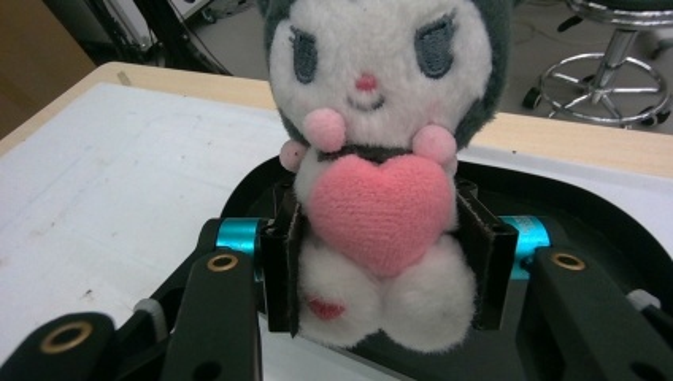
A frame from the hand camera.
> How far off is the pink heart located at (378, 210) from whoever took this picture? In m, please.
0.073 m.
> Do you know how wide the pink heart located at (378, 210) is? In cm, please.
That'd be about 2.9 cm.
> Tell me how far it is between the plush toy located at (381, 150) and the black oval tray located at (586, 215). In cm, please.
Just about 22.8 cm.
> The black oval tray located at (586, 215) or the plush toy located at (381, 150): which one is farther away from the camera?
It would be the black oval tray.
